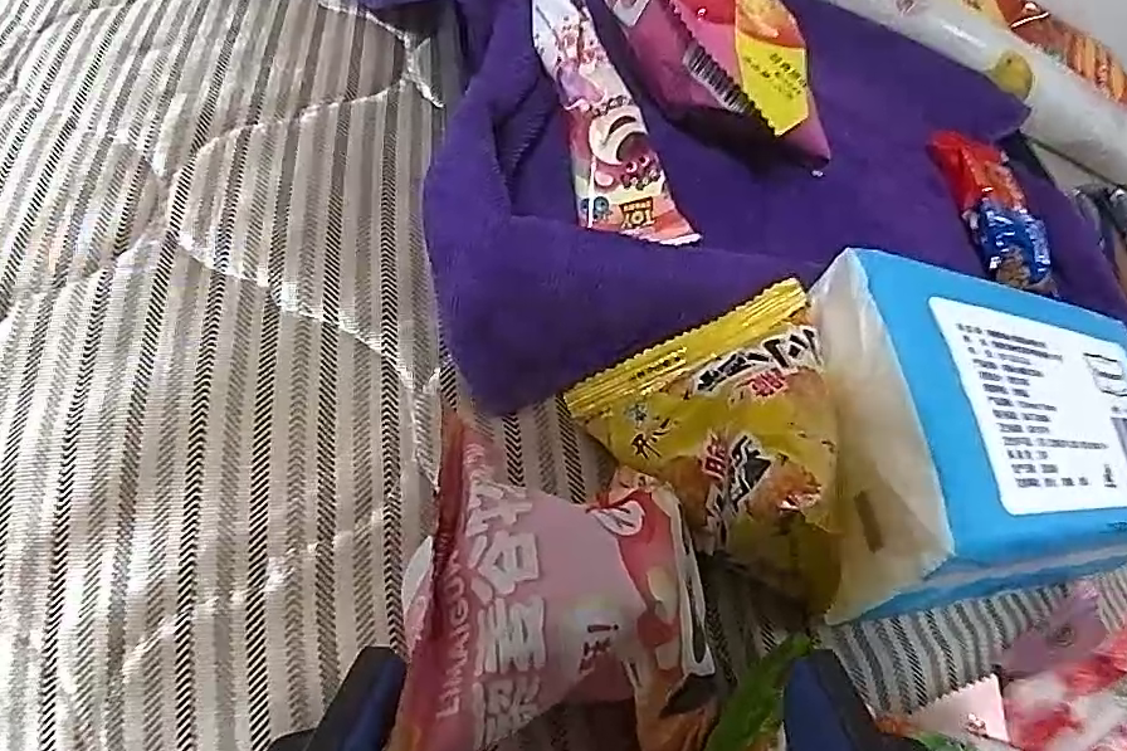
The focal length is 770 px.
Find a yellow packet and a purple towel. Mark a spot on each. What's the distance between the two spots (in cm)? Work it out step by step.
Yellow packet: pixel (726, 411), depth ≈ 17.7 cm
Purple towel: pixel (512, 248), depth ≈ 17.6 cm
Offset in the image plane ≈ 6.3 cm
Depth offset = 17.7 − 17.6 = 0.1 cm
Distance = √(offset in the image plane² + depth offset²) = √(6.3² + 0.1²) = 6.3 cm
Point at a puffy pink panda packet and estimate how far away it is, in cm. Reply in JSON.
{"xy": [537, 600], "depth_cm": 12.2}
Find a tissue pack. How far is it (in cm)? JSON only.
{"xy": [1015, 399], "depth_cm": 18.8}
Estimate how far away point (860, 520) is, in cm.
18.7
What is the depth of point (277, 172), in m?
0.21
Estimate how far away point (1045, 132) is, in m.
0.44
